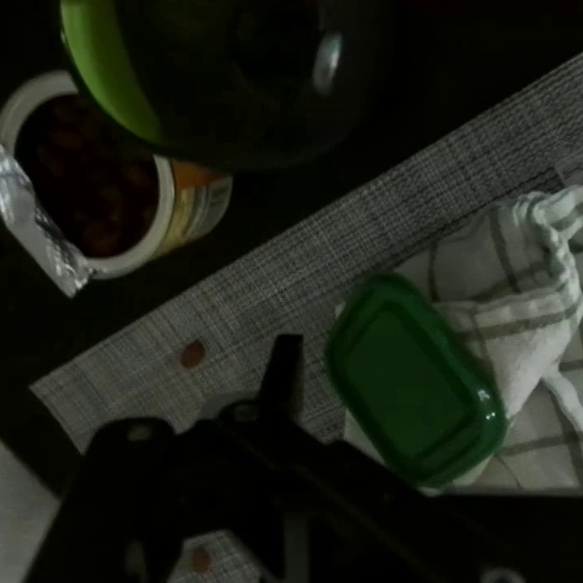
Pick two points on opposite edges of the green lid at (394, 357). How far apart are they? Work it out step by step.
Real size ≈ 8.7 cm
Endpoints: (352, 297), (471, 467)
Size in the image = √((471 − 352)² + (467 − 297)²) = 208 px
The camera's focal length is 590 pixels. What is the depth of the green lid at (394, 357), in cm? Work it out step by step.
Depth = focal length × real size ÷ size in the image = 590 × 8.7 ÷ 208 = 24.7 cm
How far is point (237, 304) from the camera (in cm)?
31.6
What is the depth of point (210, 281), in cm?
31.6
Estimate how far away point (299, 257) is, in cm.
30.0
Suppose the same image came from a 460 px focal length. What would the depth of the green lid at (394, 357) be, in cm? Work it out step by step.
Depth = focal length × real size ÷ size in the image = 460 × 8.7 ÷ 208 = 19.2 cm
